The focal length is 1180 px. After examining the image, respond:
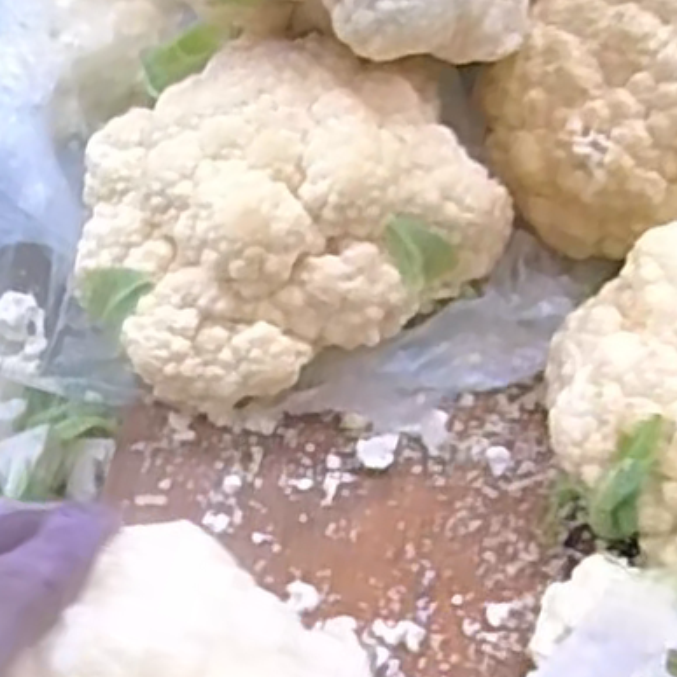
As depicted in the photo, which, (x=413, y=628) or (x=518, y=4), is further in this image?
(x=518, y=4)

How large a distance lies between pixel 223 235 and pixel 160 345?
0.060 meters

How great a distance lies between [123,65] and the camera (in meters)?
0.718

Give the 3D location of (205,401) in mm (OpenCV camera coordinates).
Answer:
(-61, 29, 540)

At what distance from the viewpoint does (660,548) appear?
1.573ft

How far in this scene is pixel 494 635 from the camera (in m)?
0.497

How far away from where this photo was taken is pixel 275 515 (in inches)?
21.16

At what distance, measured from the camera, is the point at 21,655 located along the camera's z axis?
0.323 metres

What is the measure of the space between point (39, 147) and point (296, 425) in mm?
213

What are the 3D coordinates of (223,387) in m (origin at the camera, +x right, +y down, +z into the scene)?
(-0.053, 0.022, 0.534)

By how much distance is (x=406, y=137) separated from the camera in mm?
544

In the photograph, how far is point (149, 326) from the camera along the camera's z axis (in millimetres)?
526

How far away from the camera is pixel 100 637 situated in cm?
31.5

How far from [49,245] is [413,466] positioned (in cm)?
23.1

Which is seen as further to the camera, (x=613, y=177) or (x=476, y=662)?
(x=613, y=177)

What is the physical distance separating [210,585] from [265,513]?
16.9 cm

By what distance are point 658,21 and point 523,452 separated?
0.210 meters

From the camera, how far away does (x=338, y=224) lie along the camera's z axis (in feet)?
1.697

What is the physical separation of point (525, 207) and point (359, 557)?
213 millimetres

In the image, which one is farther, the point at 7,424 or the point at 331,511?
the point at 7,424

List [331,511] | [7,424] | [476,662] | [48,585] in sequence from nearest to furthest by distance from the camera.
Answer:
[48,585], [476,662], [331,511], [7,424]

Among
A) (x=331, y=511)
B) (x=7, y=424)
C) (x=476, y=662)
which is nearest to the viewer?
(x=476, y=662)

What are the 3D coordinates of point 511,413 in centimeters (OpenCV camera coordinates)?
(8.5, 3.7, 58.7)
